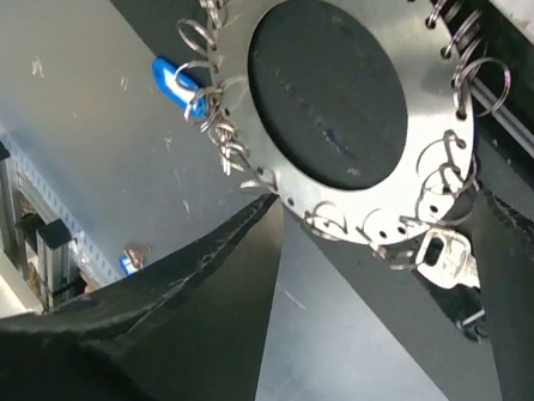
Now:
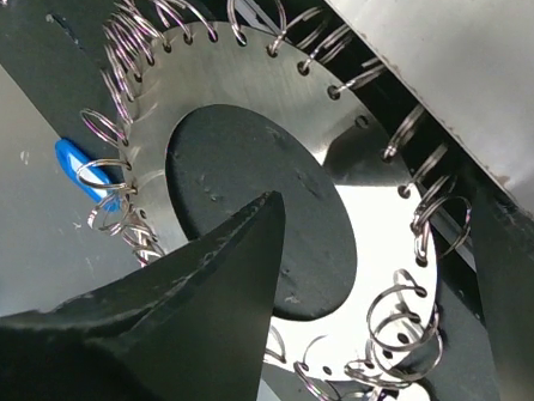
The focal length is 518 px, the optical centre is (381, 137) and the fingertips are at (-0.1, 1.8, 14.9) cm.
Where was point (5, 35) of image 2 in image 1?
out of view
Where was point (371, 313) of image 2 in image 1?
[420, 166]
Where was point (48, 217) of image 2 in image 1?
[142, 138]
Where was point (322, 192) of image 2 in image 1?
[379, 69]
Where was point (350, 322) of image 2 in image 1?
[402, 184]
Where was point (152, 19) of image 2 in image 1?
out of view
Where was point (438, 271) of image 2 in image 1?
[475, 125]
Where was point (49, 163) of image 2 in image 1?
[146, 84]
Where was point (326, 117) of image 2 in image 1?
out of view
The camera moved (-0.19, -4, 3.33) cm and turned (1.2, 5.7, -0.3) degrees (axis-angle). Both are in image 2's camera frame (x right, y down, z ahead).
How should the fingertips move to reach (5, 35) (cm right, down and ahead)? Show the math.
Match in image 1: out of view, so can't triangulate
Depth ≈ 23.2 cm
Right of the camera ≈ -17.1 cm
Down from the camera ≈ -4.6 cm
From the fingertips = (right, down, depth) - fingertips = (-17.1, -4.6, 23.2) - (-0.1, 1.8, 14.9) = (-17.0, -6.4, 8.3) cm
Is that point where the fingertips would close? no
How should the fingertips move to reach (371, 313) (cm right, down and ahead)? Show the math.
Match in image 1: (420, 166)
Lens distortion: small
Without the rotation = (420, 166) rotated by (-1.2, -5.7, 0.3) degrees = (368, 177)
Parallax in y = 177 - 313 = -136 px
Pixels from centre = 177 - 137 = 40 px
Depth = (focal length × move down - pixels from centre × move ahead) / parallax = (518 × (-4) - 40 × 3.33) / (-136) = (-2072 - 133.2) / (-136) = -2205.2 / (-136) = 16.2 cm
Right of the camera = (x - centre x) × depth / focal length = (371 - 381) × 16.2 / 518 = -0.3 cm
Down from the camera = (y - centre y) × depth / focal length = (313 - 137) × 16.2 / 518 = 5.5 cm
From the fingertips = (right, down, depth) - fingertips = (-0.3, 5.5, 16.2) - (-0.1, 1.8, 14.9) = (-0.2, 3.7, 1.3) cm
Is that point where the fingertips would close? no
